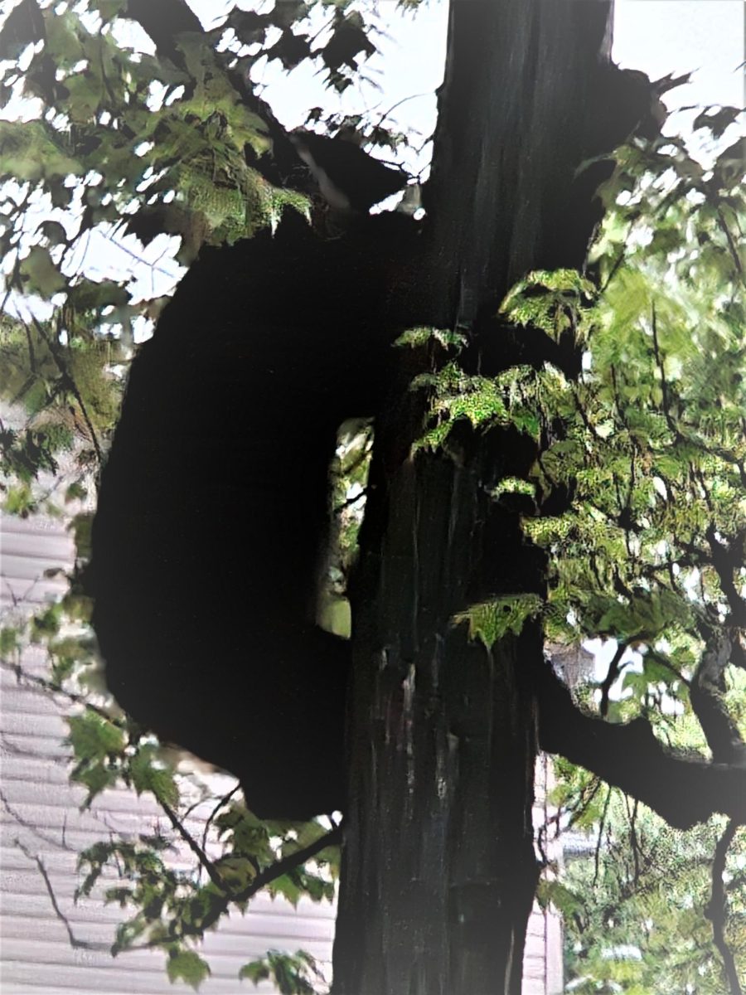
Query: Find out if the point at (x=727, y=629) is farther than 1 m from the camera
Answer yes or no.
Result: Yes.
Query: Find out if the black bear is farther than 3.3 m from the camera
Answer yes or no.
Result: No.
Query: Find out if the point at (x=680, y=227) is farther than 4.6 m from the camera
Answer yes or no.
Result: No.
Query: Find out if the point at (x=12, y=269) is farther than 0.9 m from the camera
Answer yes or no.
Result: Yes.
Query: Find out if the point at (x=447, y=367) is farther than 4 m from the camera
Answer yes or no.
Result: No.
Query: Between the black bear at pixel (x=244, y=504) and the point at (x=12, y=269), how far is it, in m? Just the number.
Result: 0.52
Query: How far apart, point to point, are the point at (x=447, y=367) and the point at (x=680, y=227), in m? Just the number.
Result: 0.46
